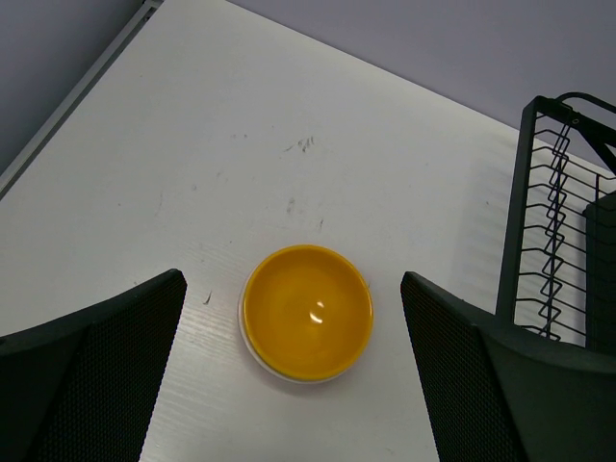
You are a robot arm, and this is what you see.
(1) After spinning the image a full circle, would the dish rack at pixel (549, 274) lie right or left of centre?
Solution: Right
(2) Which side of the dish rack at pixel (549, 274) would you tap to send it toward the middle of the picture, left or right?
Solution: Right
